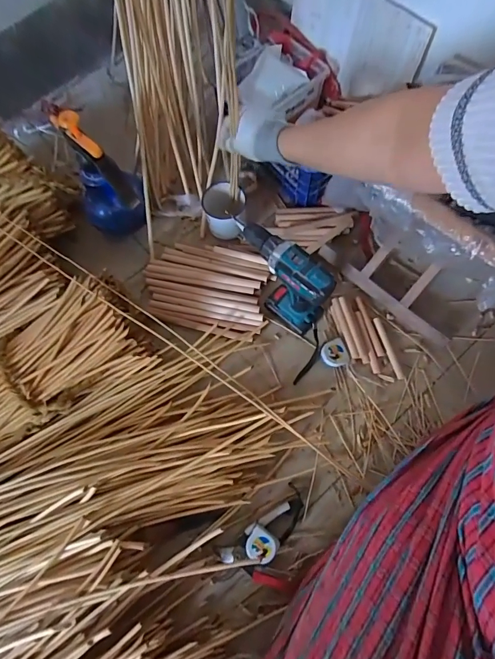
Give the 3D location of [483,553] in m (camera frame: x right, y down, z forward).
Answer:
(0.173, 0.165, 0.278)

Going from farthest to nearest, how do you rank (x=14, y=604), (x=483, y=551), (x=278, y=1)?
(x=278, y=1)
(x=14, y=604)
(x=483, y=551)

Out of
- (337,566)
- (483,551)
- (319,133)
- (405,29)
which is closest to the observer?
(483,551)

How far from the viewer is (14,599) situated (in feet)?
1.941

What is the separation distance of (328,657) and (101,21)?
4.046ft

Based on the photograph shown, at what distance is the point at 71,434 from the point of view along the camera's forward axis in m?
0.701

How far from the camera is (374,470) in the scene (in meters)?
0.700

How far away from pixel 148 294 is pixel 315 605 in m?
0.629

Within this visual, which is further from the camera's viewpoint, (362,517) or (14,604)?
(14,604)

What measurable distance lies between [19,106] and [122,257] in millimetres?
494

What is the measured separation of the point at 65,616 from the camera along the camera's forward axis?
0.547 metres

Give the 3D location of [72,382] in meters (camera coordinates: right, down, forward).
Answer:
(-0.313, 0.095, 0.676)

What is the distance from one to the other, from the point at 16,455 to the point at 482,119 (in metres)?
0.802

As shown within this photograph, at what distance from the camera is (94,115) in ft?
3.308

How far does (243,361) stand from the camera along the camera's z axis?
0.773m

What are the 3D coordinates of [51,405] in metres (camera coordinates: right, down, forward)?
(-0.344, 0.133, 0.664)

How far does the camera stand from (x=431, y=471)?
358 mm

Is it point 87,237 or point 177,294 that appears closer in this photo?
point 177,294

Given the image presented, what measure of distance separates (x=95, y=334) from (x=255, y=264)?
0.354 m

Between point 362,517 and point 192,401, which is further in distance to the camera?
point 192,401

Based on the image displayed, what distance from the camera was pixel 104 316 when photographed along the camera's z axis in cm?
65.4

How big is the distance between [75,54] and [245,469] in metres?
1.069

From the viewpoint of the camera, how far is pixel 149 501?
2.090 feet
